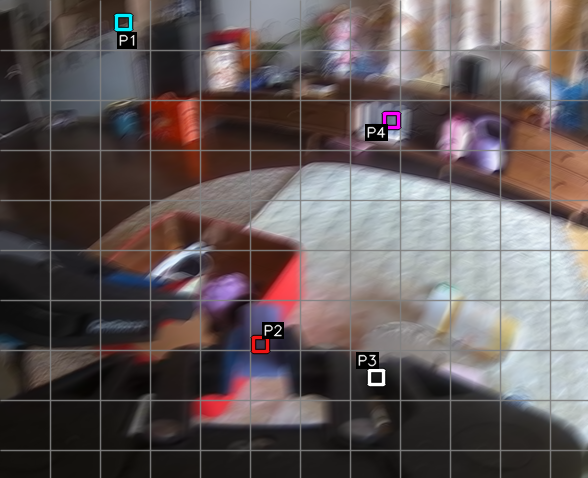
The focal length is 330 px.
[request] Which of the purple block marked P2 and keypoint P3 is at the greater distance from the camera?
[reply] The purple block marked P2 is further away.
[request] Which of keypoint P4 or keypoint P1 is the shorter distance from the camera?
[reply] That's keypoint P4.
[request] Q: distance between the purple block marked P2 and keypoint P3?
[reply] About 5.7 centimeters apart.
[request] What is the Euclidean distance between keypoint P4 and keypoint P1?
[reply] Approximately 248.5 centimeters.
